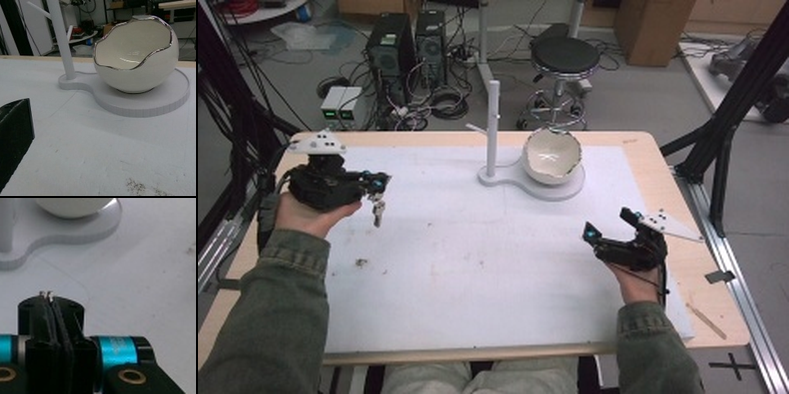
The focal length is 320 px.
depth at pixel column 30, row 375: 8.1 cm
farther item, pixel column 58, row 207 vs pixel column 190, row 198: Pixel column 190, row 198
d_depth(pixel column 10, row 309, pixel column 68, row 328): 26.2 cm
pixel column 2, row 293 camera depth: 36.8 cm
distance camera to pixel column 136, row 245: 48.3 cm
